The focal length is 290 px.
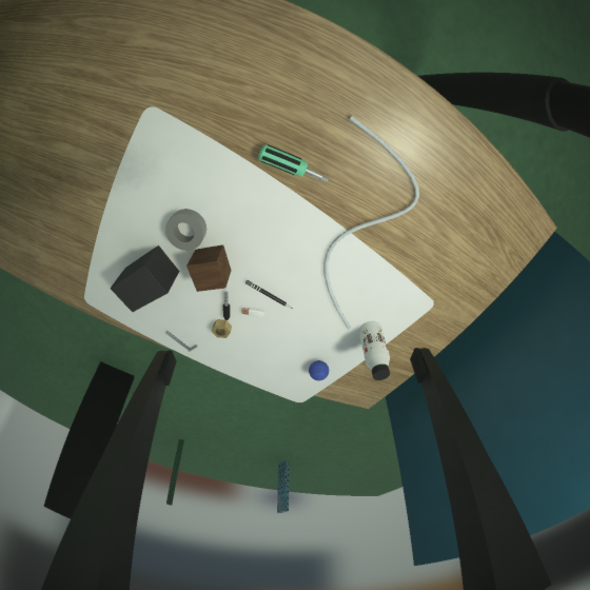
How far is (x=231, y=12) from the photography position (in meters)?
0.22

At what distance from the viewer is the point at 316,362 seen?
0.58 m

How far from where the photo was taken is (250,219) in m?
0.40

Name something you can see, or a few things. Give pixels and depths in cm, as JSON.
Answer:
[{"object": "screwdriver", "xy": [288, 162], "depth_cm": 33.1}, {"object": "pen", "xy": [267, 294], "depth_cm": 47.9}, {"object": "block", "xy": [210, 268], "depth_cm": 39.8}, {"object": "plug", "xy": [253, 312], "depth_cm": 50.2}]

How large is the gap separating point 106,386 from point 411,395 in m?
2.17

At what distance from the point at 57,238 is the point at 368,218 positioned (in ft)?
1.80

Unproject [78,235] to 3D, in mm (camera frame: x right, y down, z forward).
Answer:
(-383, -105, 405)

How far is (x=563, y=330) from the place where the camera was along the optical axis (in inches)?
15.49

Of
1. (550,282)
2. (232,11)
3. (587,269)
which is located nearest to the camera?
(232,11)

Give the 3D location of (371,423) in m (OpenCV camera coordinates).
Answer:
(0.729, 1.222, 2.518)

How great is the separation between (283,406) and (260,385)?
176.2cm

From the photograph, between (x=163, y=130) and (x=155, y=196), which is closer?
(x=163, y=130)

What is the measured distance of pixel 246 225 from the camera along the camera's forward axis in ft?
1.34

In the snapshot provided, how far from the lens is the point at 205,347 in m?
0.57

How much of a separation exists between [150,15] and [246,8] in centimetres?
12.6

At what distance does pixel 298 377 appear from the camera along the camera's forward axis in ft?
2.10

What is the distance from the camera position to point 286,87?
11.40 inches

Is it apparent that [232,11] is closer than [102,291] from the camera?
Yes
